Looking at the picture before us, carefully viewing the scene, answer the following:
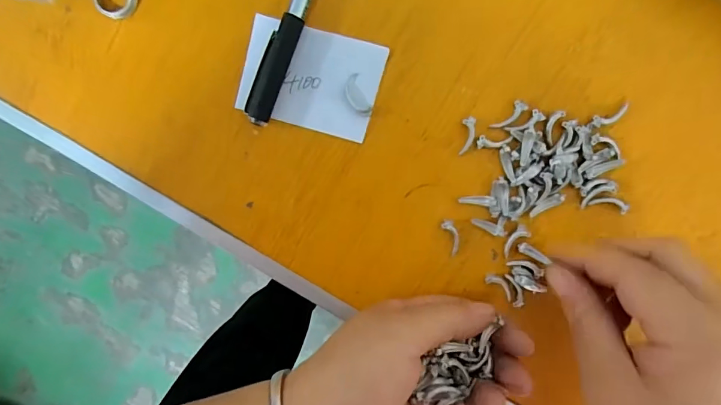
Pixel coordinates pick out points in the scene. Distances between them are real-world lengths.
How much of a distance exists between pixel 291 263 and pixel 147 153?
102 millimetres

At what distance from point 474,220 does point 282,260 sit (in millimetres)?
111

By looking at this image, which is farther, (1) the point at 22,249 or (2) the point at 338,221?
(1) the point at 22,249

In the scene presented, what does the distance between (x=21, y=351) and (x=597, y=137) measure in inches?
53.64

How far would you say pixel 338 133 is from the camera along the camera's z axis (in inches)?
9.34

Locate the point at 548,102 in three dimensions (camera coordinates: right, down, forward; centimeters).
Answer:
(10.1, -5.4, 23.0)

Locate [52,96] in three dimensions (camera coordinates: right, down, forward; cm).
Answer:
(-17.1, -5.9, 23.8)

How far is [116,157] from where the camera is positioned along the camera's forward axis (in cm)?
24.1

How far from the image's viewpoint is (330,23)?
226mm

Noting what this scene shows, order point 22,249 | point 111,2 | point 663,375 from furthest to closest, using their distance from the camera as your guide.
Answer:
1. point 22,249
2. point 111,2
3. point 663,375

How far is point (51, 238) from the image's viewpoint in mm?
1007

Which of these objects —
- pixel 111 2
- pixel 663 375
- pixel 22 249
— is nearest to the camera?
pixel 663 375

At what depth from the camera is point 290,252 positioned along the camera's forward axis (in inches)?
9.74

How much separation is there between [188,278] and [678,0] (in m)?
1.000

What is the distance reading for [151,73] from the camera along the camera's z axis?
23.4 cm

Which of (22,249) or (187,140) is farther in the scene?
(22,249)

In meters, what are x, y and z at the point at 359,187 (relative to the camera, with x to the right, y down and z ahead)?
(-0.001, -0.009, 0.242)

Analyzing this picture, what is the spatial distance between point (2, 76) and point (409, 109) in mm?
225

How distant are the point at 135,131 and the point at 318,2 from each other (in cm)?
12.3

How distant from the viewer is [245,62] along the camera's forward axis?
0.231m

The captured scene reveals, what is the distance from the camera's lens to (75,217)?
983 millimetres

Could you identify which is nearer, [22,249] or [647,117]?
[647,117]

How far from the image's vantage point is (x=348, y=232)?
245 millimetres
